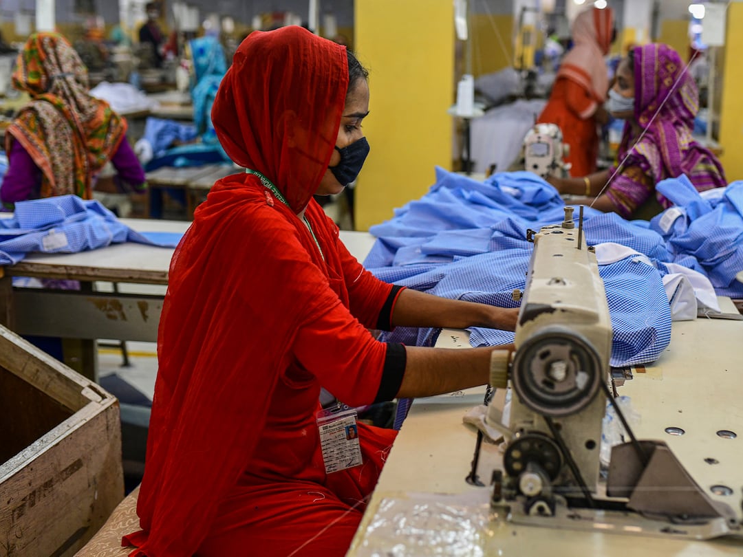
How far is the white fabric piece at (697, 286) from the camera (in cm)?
211.5
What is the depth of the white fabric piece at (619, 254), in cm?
208.2
